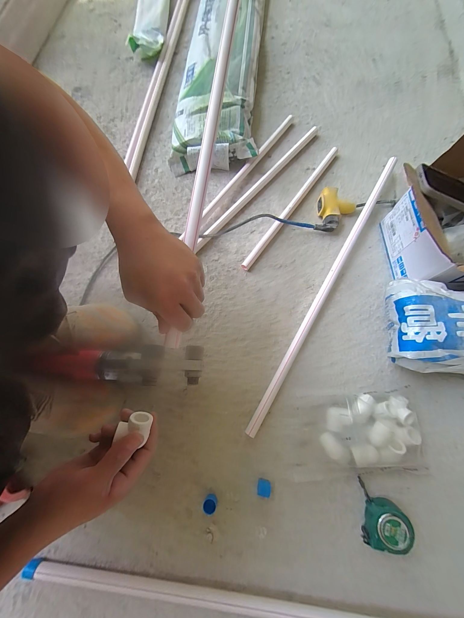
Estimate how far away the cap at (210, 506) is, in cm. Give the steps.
Endpoints: (212, 493), (207, 515)
Actual size ≈ 4.0 cm
Apparent size = √((212 − 207)² + (515 − 493)²) = 23 px
Focal length ≈ 220 px
Distance from the camera = focal length × actual size / apparent size = 220 × 4.0 / 23 = 38.3 cm
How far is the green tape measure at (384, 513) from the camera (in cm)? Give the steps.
Endpoints: (357, 475), (407, 553)
Actual size ≈ 15.3 cm
Apparent size = √((407 − 357)² + (553 − 475)²) = 93 px
Distance from the camera = focal length × actual size / apparent size = 220 × 15.3 / 93 = 36.2 cm
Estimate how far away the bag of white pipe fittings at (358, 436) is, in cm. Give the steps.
Endpoints: (299, 441), (420, 429)
Actual size ≈ 22.5 cm
Apparent size = √((420 − 299)² + (441 − 429)²) = 122 px
Distance from the camera = focal length × actual size / apparent size = 220 × 22.5 / 122 = 40.6 cm
